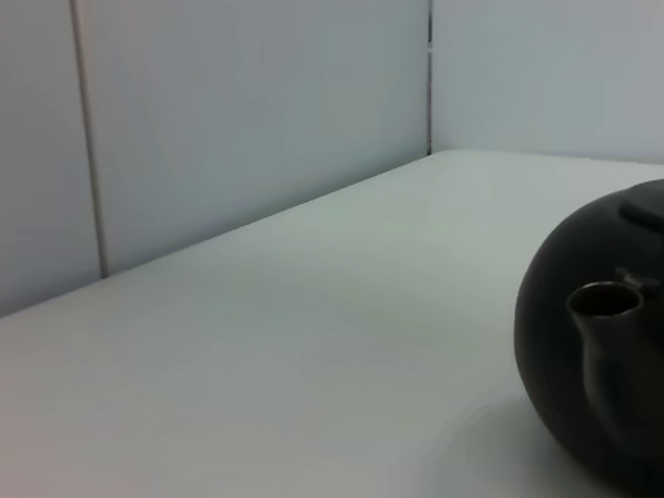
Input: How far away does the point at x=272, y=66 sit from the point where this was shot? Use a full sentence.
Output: The point at x=272, y=66 sits 62.9 centimetres from the camera.
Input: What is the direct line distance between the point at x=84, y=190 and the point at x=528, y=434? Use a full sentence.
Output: The segment joining the point at x=84, y=190 and the point at x=528, y=434 has a length of 28.8 centimetres.
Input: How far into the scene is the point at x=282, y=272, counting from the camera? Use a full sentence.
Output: The distance from the camera to the point at x=282, y=272 comes out to 52.1 centimetres.
